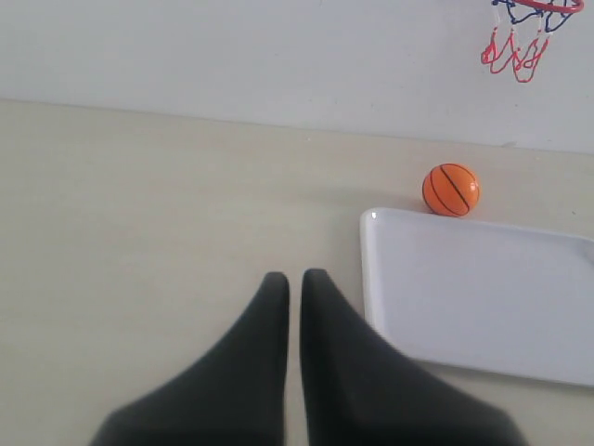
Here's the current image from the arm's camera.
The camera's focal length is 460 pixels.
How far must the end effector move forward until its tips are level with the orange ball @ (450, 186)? Something like 37.4 centimeters.
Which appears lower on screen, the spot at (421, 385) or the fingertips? The spot at (421, 385) is lower in the frame.
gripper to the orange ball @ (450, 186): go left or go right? Going by the photo, right.
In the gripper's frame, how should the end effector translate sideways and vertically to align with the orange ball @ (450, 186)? Move the gripper 16.8 centimeters to the right and 8.7 centimeters down.
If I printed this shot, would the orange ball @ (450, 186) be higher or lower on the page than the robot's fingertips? In the shot, the orange ball @ (450, 186) appears higher than the robot's fingertips.
